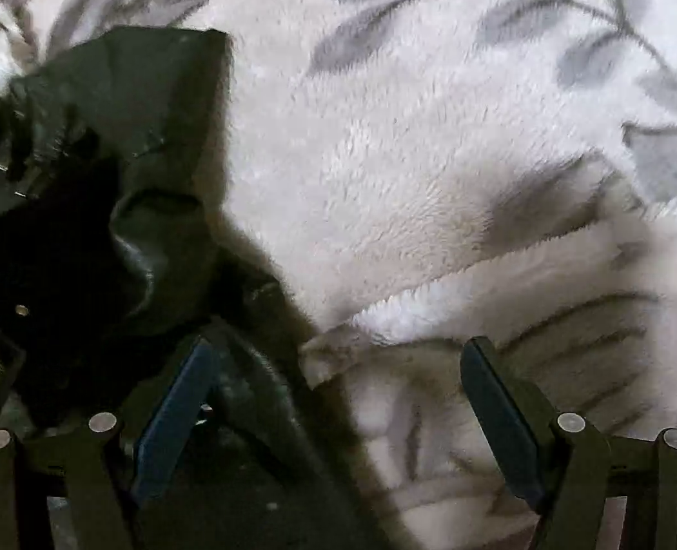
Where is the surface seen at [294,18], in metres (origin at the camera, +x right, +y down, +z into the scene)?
(-0.025, -0.143, 0.188)

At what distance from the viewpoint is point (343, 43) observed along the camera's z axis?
18.3 centimetres

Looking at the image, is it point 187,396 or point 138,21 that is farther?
point 138,21

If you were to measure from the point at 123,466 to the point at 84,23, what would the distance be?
363mm

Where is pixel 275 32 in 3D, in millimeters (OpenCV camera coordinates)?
(-36, -136, 193)

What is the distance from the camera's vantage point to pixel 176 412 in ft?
0.28

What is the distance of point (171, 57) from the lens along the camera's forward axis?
0.19m

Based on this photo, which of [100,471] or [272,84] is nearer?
[100,471]

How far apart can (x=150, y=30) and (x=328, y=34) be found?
0.12m

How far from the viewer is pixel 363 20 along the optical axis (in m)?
0.18

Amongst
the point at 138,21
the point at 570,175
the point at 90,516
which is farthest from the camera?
the point at 138,21

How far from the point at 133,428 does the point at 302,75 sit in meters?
0.18

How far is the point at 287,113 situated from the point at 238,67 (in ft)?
0.15

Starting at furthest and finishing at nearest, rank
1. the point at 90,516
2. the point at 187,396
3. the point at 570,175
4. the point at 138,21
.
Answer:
1. the point at 138,21
2. the point at 570,175
3. the point at 187,396
4. the point at 90,516

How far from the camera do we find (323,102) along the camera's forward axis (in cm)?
19.0

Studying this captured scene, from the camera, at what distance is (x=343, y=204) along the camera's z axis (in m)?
0.19

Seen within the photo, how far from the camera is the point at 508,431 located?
0.08 metres

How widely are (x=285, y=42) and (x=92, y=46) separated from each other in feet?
0.49

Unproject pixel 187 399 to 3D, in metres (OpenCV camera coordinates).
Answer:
(-0.038, 0.032, 0.092)

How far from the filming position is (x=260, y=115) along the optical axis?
0.20 m

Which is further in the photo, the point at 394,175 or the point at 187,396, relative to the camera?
the point at 394,175

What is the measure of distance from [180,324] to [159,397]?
10.5 centimetres

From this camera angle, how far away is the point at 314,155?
195 mm
